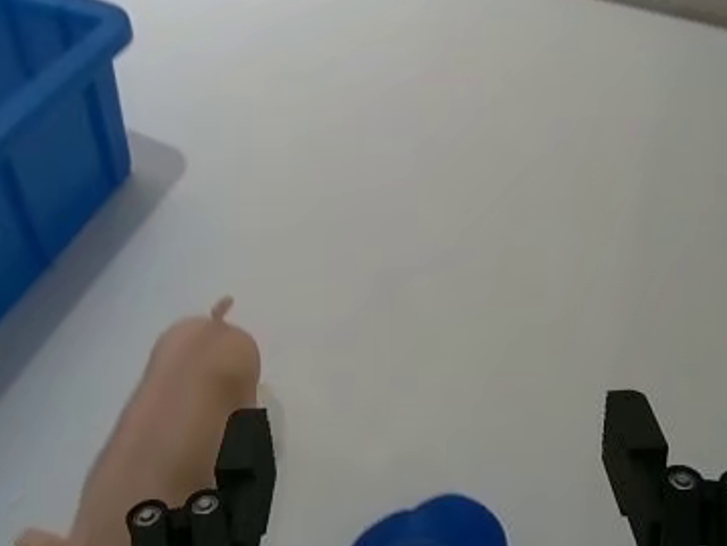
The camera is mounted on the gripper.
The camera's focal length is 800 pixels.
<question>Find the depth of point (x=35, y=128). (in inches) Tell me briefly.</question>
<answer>Point (x=35, y=128) appears at a camera distance of 10 in.</answer>
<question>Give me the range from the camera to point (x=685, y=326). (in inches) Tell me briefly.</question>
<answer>The distance from the camera to point (x=685, y=326) is 12 in.</answer>
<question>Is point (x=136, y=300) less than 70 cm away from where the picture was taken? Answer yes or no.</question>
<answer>Yes</answer>
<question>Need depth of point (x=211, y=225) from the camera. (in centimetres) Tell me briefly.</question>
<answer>Point (x=211, y=225) lies at roughly 32 cm from the camera.</answer>
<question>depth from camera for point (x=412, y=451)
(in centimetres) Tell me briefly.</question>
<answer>Measured from the camera, point (x=412, y=451) is 26 cm away.</answer>
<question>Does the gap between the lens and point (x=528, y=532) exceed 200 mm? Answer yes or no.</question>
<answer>Yes</answer>
